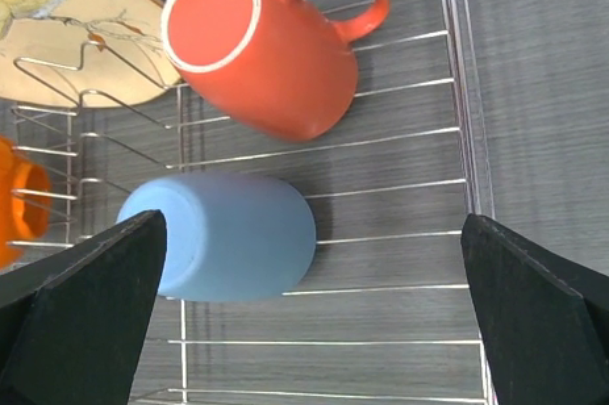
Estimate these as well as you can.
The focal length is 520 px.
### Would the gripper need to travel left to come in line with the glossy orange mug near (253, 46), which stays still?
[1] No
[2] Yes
2

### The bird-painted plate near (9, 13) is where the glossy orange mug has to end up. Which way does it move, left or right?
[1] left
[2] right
1

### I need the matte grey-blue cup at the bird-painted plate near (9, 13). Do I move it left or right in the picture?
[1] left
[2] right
1

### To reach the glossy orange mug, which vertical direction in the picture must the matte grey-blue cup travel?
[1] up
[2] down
1

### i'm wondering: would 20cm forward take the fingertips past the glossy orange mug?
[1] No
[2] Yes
2

